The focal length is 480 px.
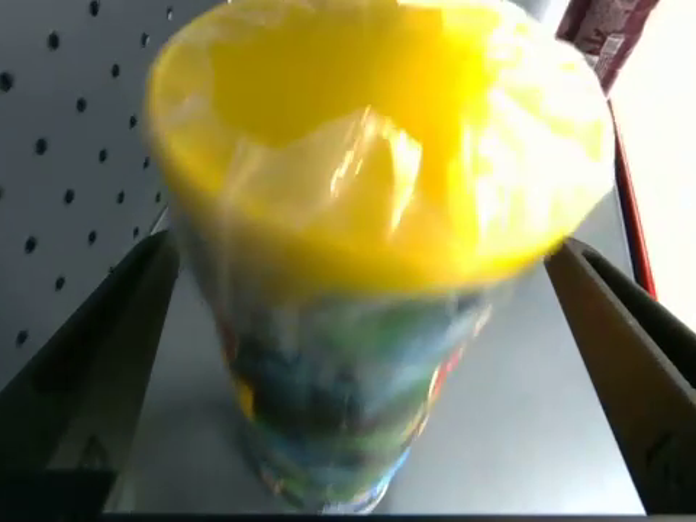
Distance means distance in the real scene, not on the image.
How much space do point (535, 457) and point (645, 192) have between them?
244 millimetres

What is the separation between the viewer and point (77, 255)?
0.671ft

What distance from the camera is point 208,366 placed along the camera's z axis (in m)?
0.259

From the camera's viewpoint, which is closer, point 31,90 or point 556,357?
point 31,90

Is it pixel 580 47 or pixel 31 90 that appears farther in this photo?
pixel 580 47

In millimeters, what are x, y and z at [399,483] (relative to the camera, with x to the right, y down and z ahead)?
(24, 107, 228)

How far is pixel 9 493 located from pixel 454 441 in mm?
216

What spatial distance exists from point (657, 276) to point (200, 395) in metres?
0.299

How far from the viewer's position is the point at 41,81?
0.561 ft

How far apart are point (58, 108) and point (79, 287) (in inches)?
3.03

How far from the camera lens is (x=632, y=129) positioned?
430mm

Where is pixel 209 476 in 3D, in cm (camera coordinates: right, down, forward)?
(-6.6, 10.3, 22.3)

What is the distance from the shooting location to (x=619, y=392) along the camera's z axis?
0.098 metres

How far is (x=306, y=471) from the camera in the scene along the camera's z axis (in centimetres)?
14.9

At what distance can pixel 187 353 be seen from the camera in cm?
26.2

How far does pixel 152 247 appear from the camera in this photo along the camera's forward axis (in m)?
0.109

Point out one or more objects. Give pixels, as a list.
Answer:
- yellow lid (373, 131)

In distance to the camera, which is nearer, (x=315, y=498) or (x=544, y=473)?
(x=315, y=498)
